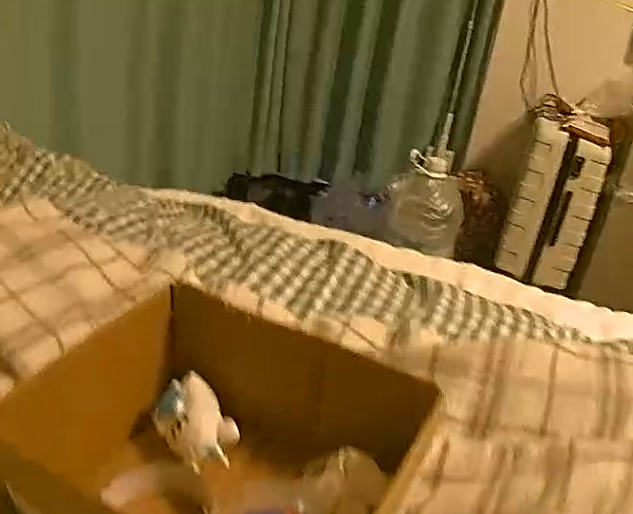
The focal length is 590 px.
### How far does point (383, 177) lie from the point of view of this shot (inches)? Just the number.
97.2

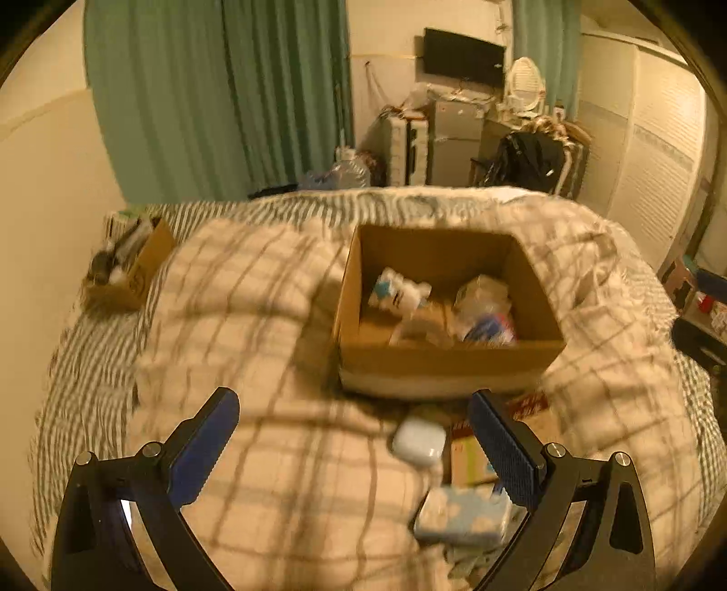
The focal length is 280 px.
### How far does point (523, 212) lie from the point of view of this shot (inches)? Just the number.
17.0

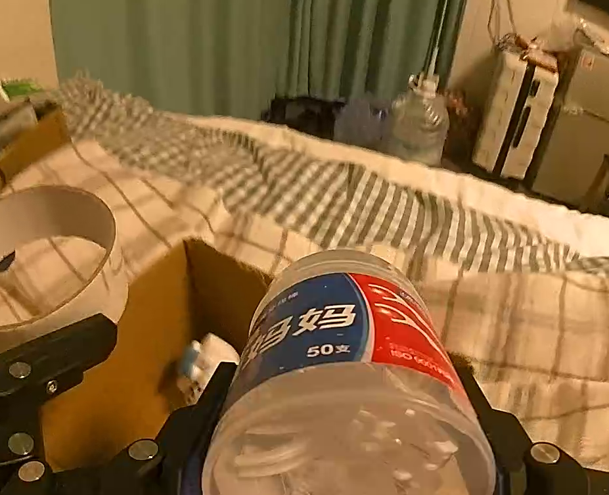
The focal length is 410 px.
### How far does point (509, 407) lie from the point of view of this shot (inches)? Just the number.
10.5

